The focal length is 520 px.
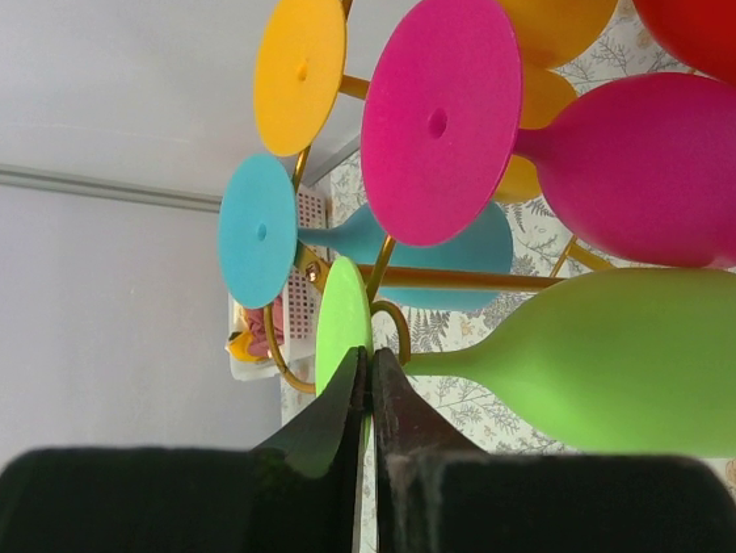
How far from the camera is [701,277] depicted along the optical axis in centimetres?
18.9

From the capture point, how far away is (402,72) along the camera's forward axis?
0.166 meters

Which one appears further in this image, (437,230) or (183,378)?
(183,378)

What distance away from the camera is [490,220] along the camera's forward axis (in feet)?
1.071

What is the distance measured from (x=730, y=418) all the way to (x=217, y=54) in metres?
0.649

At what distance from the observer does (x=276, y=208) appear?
0.240m

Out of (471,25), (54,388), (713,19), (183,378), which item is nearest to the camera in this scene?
(471,25)

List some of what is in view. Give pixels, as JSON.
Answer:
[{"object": "green wine glass", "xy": [631, 357]}]

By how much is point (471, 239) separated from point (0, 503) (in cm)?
29.6

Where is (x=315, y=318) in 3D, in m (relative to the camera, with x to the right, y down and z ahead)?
(-0.086, 0.069, 0.844)

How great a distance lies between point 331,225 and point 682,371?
0.768 metres

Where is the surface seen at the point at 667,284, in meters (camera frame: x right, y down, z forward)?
(0.110, 0.003, 0.187)

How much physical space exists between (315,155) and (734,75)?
78.6 cm

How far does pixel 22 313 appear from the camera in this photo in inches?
34.50

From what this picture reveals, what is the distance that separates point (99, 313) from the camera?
942mm

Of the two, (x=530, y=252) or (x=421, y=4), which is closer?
(x=421, y=4)

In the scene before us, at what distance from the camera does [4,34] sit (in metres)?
0.585

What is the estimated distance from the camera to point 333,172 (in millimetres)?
913
